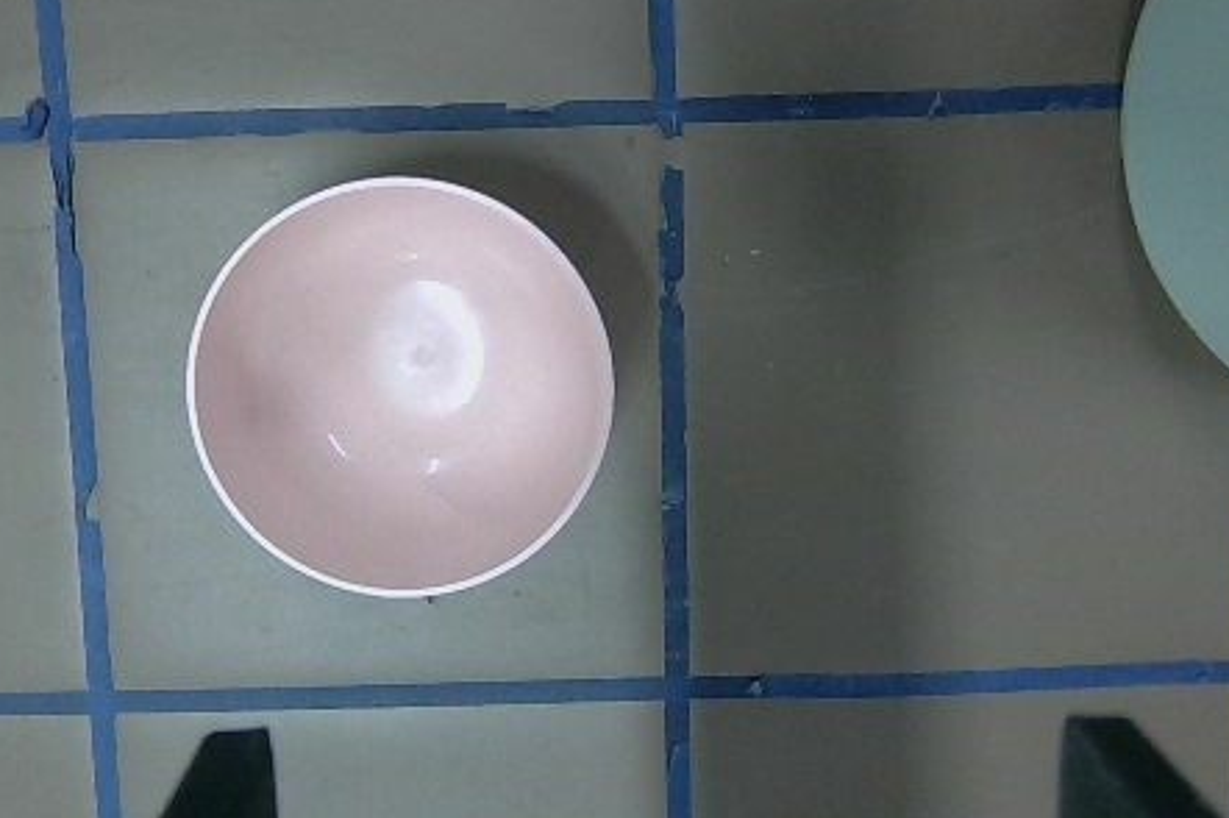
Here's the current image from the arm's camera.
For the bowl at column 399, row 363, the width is 6.1 in.
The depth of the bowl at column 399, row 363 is 20.2 in.
